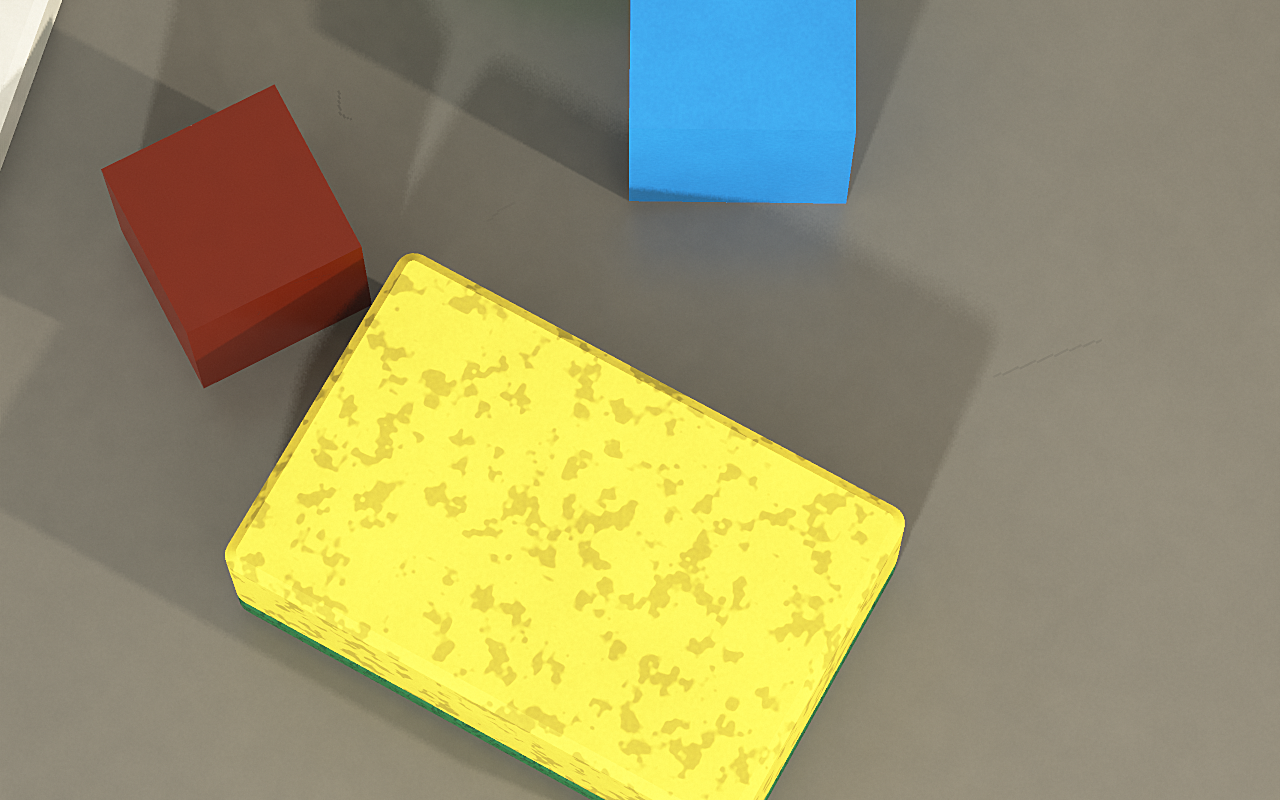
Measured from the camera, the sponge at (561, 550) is 79 cm away.
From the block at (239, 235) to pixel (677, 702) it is 11 cm.
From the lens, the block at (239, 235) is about 81 cm away.
